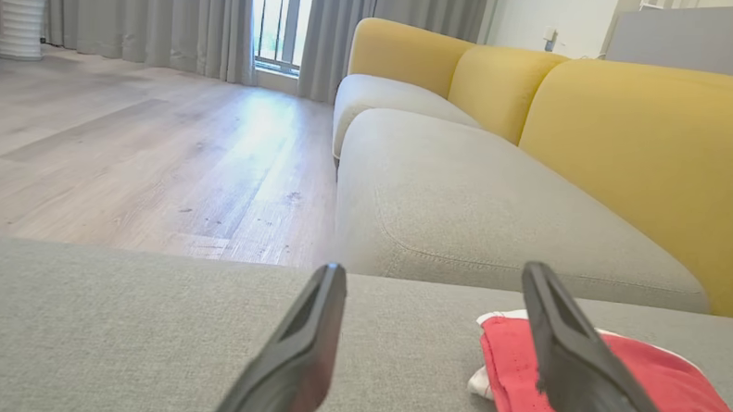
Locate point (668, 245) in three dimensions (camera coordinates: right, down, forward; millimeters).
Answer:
(575, 73, 789)

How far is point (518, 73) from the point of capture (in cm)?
171.4

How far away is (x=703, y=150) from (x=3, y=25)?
3.196m

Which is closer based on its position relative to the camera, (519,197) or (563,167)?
(519,197)

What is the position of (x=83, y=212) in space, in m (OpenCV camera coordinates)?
(-0.688, 0.019, 1.204)

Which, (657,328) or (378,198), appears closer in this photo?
(657,328)

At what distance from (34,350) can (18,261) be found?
12.0 cm

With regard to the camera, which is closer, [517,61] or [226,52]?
[517,61]

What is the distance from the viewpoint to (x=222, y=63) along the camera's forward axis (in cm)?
349.6

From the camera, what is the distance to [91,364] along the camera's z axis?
9.71 inches

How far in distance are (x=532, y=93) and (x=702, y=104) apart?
2.810 ft

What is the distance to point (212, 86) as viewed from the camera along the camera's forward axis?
125.26 inches

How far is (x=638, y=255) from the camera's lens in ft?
2.145

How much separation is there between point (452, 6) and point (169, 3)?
77.99 inches

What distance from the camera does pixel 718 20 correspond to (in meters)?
1.155

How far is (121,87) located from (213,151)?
3.626 feet

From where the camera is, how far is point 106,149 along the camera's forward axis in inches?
66.03

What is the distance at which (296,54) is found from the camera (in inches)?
144.55

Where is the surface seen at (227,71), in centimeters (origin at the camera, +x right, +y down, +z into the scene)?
(-98.6, -96.4, 351.0)

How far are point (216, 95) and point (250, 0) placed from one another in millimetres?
900

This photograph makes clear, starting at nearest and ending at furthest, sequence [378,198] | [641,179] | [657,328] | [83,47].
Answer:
[657,328]
[378,198]
[641,179]
[83,47]

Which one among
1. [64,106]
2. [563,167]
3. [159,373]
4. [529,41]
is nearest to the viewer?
[159,373]

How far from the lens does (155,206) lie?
4.361 feet
